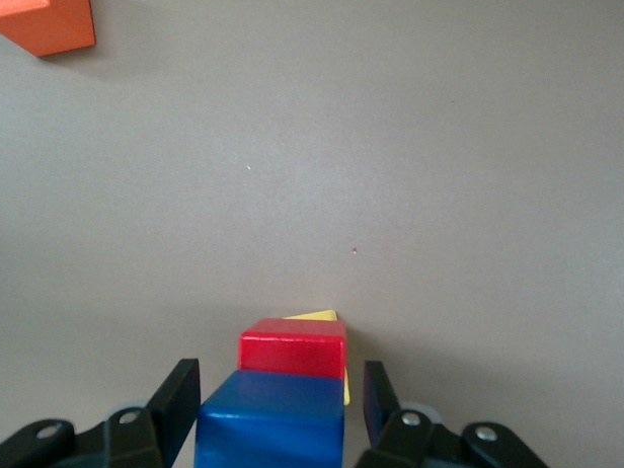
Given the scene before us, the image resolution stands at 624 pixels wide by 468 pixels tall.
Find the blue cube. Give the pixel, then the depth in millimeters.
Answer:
[271,422], 128 millimeters

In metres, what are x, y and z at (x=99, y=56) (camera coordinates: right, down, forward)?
(-0.161, -0.135, 0.295)

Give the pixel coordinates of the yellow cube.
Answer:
(321,317)

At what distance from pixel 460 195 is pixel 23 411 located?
353 mm

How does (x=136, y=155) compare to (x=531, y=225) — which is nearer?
(x=531, y=225)

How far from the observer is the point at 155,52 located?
0.958ft

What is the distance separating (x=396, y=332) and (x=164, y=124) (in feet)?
0.739

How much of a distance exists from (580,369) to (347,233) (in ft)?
0.594

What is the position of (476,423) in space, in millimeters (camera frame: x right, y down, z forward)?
(46, 53, 108)

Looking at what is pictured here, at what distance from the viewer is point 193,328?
28.0 cm

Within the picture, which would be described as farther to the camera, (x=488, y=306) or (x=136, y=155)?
(x=136, y=155)

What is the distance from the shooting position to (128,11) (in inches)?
11.63

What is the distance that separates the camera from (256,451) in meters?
0.128

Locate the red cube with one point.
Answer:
[293,347]

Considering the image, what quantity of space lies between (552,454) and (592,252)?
13.8 centimetres

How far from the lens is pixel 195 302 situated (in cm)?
28.0

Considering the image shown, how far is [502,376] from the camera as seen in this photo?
264 mm

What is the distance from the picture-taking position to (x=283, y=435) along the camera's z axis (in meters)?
0.127

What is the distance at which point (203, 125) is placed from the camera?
0.941ft
